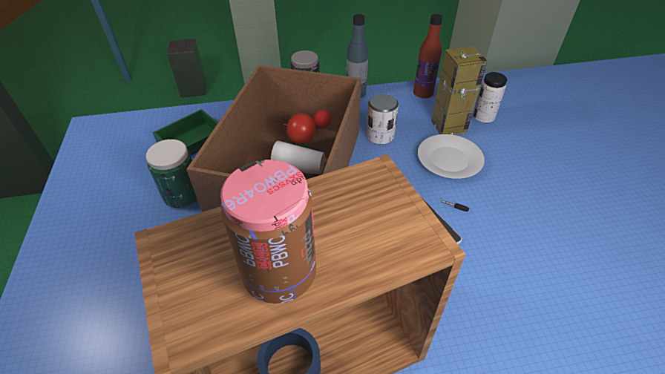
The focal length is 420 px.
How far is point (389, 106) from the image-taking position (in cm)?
102.7

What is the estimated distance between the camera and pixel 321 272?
0.476m

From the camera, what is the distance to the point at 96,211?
950 mm

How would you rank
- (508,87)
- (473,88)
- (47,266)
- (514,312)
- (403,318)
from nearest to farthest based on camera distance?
(403,318)
(514,312)
(47,266)
(473,88)
(508,87)

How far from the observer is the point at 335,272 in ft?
1.561

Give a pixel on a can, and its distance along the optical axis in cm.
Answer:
[381,119], 103.4 cm

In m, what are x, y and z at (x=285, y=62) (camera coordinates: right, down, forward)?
(-0.291, -0.766, 2.610)

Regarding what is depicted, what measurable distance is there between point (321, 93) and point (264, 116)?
0.589 feet

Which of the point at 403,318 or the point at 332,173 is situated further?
the point at 403,318

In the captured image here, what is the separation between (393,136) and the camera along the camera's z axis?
1101mm

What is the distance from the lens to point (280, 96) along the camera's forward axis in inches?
42.98

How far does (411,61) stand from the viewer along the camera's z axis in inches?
102.83

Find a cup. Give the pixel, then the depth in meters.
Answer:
(299, 157), 0.973 meters

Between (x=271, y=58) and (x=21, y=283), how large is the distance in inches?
70.32

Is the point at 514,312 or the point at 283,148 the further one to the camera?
the point at 283,148

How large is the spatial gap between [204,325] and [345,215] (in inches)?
8.14

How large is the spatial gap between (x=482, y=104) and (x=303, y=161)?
1.670 ft

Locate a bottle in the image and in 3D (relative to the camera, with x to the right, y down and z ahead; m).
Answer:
(358,53), at (0.069, -0.357, 1.136)

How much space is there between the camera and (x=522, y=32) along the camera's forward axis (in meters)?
2.049

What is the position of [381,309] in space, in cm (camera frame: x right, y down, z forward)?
(8.9, 22.2, 76.6)
